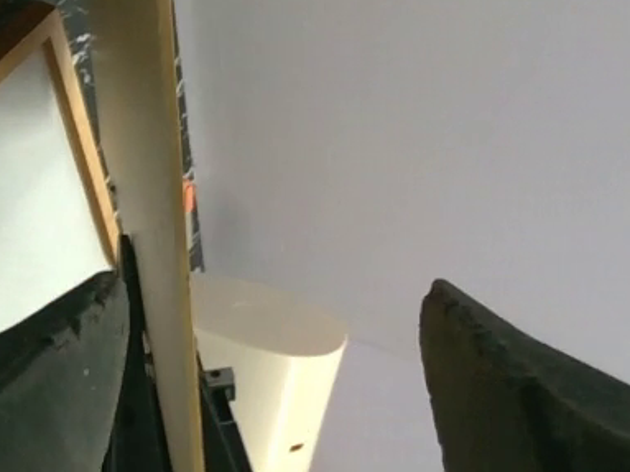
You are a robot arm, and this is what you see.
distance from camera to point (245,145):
0.836 m.
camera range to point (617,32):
0.580 m.
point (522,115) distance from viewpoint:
0.674 m.
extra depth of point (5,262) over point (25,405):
0.470 m.
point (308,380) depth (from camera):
0.757 m.
